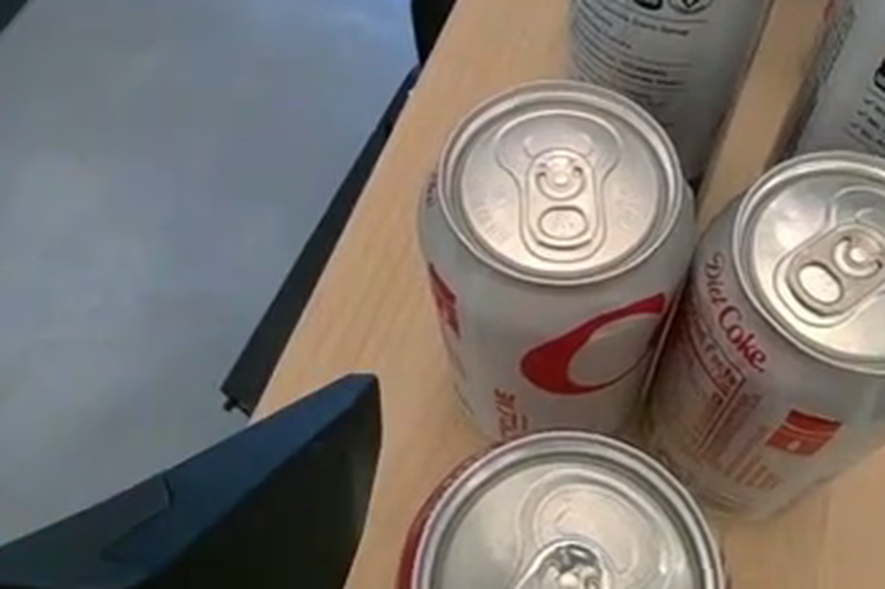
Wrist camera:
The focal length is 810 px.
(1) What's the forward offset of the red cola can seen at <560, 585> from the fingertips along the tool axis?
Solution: 1.3 cm
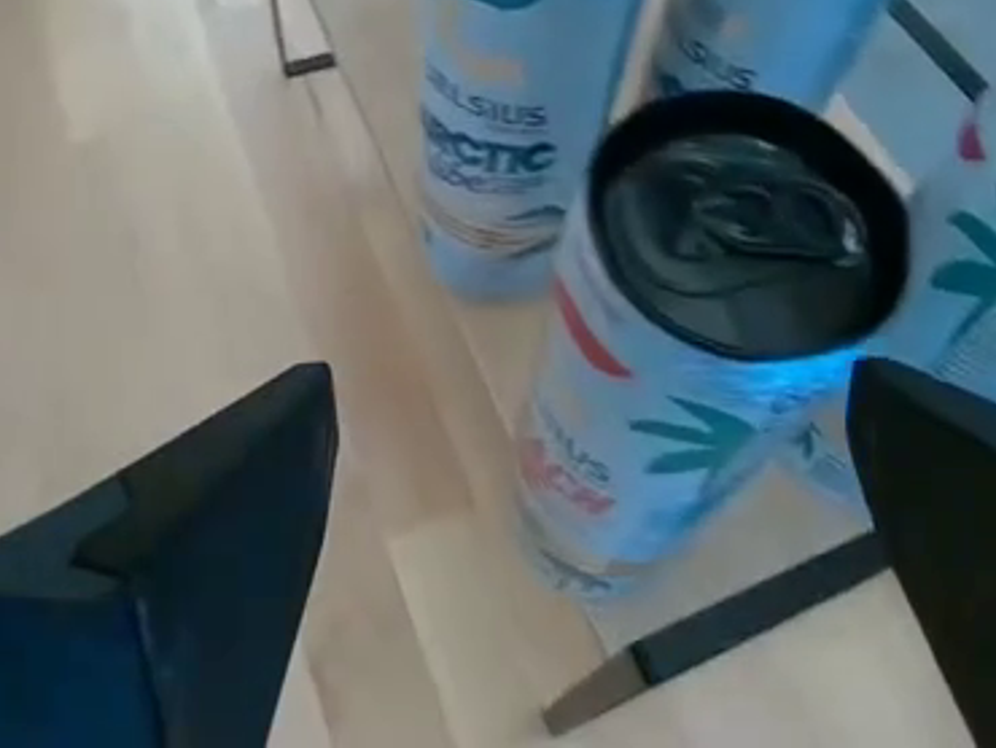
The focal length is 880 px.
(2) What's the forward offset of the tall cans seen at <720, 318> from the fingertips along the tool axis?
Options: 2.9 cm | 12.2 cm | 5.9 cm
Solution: 2.9 cm
